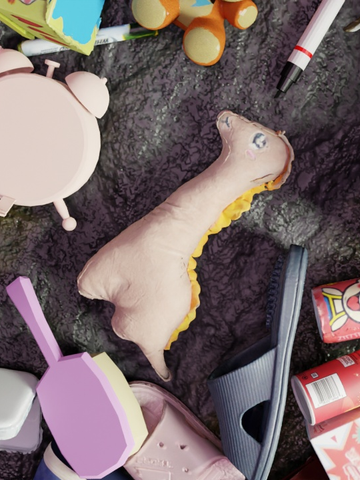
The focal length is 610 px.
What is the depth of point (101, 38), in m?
0.618
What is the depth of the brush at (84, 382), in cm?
65.7
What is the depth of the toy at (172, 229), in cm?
63.3
